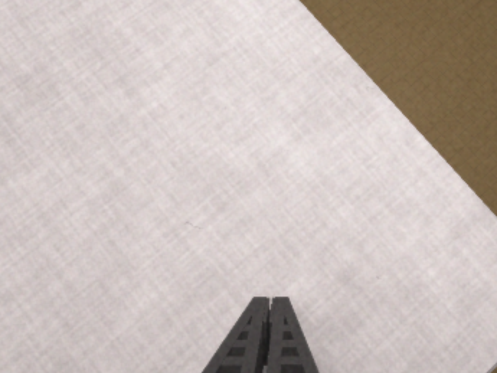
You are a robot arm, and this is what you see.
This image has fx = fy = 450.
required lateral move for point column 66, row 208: Left.
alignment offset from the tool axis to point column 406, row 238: 0.050 m to the right, 0.019 m up.
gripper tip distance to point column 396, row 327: 0.047 m.
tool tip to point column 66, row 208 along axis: 0.022 m.
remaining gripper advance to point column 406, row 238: 0.023 m.
